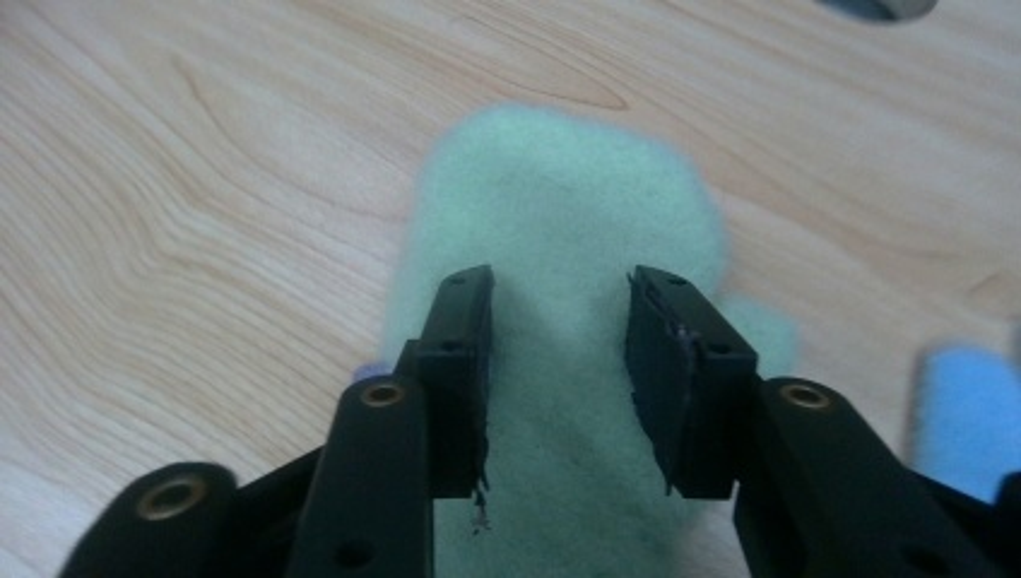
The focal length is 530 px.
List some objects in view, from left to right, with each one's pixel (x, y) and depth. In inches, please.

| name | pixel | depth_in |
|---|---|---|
| green felt mitten | [562, 208] | 4.3 |
| blue cloth | [966, 437] | 4.3 |

